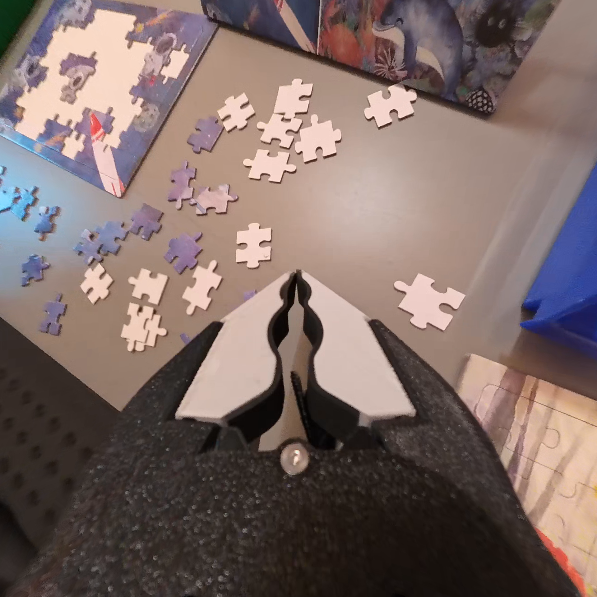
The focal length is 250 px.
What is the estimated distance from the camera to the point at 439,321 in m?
0.166

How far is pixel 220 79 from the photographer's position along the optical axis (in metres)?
0.251

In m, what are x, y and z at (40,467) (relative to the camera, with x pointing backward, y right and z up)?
(-0.199, -0.205, -0.134)

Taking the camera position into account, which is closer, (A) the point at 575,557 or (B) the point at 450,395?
(B) the point at 450,395

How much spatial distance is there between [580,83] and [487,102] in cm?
5.9

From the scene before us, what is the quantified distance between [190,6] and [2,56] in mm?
326

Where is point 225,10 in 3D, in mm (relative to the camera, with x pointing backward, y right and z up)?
(-246, -71, 283)

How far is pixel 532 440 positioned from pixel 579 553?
0.054 meters

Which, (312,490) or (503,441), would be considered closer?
(312,490)

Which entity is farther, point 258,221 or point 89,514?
point 258,221

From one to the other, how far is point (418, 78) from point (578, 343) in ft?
0.663

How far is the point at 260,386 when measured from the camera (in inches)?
2.78

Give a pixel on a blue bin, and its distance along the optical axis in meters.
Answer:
(568,284), 0.115 meters

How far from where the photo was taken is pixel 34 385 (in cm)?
22.4

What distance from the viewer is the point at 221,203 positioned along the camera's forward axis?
8.85 inches

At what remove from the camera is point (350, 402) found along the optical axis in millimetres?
66

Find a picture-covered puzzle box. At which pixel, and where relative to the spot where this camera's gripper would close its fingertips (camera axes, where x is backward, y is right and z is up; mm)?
(420, 42), offset (-21, 85, 162)

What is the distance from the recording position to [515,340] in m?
0.154

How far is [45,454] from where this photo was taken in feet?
0.662
